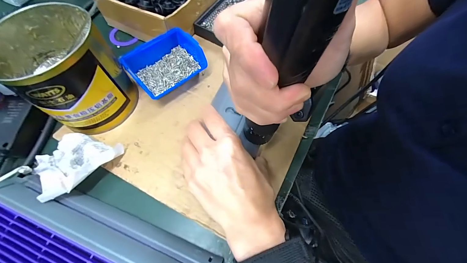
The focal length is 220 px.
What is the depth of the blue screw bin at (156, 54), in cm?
35.0
